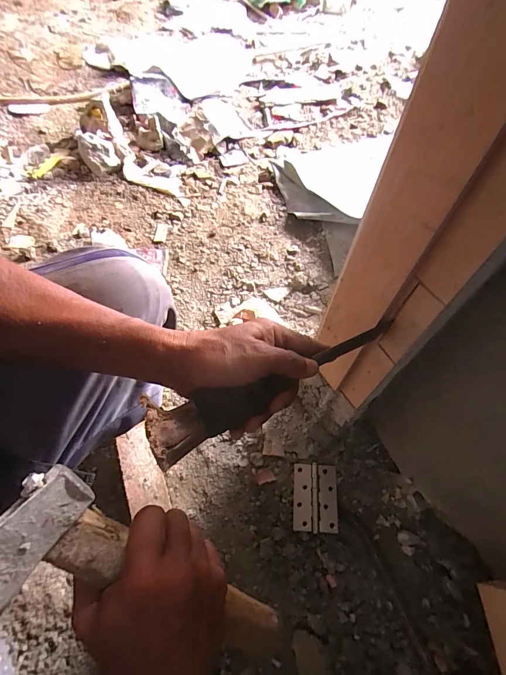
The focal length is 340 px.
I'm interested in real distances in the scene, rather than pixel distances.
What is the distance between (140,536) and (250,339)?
160 millimetres

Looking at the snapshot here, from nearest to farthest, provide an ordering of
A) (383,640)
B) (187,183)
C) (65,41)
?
(383,640) → (187,183) → (65,41)

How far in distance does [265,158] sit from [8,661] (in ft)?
4.226

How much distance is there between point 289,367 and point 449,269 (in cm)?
14.3

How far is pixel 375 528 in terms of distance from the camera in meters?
0.544

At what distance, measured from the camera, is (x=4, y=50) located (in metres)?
1.355

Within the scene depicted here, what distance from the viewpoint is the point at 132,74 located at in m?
1.349

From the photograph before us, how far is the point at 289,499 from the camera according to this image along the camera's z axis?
567 mm

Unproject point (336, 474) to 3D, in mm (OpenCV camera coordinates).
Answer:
(140, 231, 574)

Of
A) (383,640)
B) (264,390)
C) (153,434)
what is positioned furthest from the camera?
(383,640)

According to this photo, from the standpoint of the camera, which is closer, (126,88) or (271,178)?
(271,178)

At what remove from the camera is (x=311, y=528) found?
0.537m

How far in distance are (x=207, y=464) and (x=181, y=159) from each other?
0.971 m

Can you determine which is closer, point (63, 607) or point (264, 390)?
point (264, 390)

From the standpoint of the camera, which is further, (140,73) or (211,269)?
(140,73)

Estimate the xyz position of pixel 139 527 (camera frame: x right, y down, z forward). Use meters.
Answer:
(-0.080, 0.133, 0.239)

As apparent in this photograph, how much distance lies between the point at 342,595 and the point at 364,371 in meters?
0.348

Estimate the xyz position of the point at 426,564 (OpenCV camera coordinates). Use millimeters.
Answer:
(262, 344, 518)

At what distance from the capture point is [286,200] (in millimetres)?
1016

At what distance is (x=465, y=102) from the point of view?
190mm

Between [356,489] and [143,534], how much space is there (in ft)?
1.427

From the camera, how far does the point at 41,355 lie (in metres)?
0.286

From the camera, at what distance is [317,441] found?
23.04 inches
